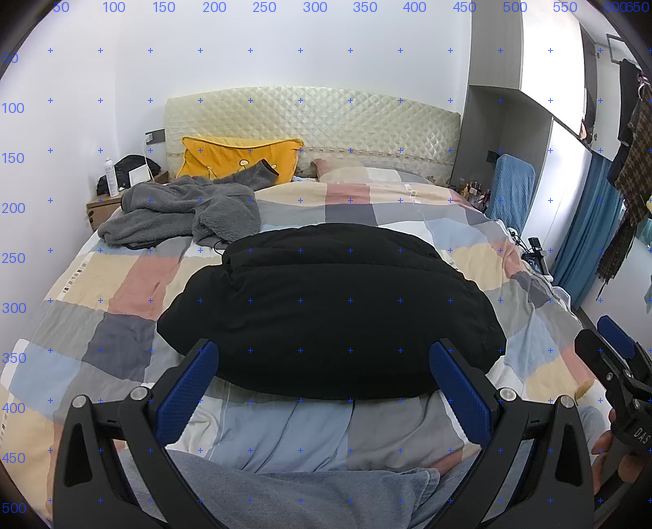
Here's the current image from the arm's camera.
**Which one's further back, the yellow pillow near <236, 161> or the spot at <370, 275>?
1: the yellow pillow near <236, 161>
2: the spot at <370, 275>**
1: the yellow pillow near <236, 161>

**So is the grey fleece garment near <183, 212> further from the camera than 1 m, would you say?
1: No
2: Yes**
1: No

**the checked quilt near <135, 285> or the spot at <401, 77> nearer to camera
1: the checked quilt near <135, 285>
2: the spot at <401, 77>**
1: the checked quilt near <135, 285>

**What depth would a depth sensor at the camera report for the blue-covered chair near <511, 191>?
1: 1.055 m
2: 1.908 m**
1: 1.055 m

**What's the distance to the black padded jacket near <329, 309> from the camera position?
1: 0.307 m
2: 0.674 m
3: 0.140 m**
1: 0.307 m

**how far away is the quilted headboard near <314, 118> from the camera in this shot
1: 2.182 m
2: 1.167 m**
2: 1.167 m

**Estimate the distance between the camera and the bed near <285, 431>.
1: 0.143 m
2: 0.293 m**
2: 0.293 m

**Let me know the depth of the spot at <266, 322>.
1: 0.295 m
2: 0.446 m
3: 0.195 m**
1: 0.295 m

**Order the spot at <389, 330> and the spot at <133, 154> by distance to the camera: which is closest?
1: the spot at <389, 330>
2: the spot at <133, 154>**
1: the spot at <389, 330>

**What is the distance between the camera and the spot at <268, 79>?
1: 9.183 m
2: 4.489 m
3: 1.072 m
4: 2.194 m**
3: 1.072 m

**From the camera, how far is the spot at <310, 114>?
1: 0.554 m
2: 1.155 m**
2: 1.155 m

